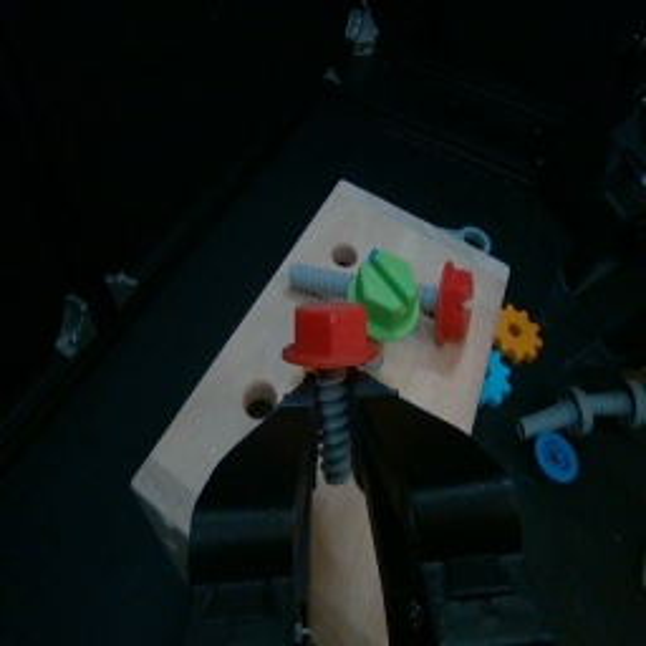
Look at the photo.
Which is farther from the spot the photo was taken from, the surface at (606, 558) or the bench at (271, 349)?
The surface at (606, 558) is the farther one.
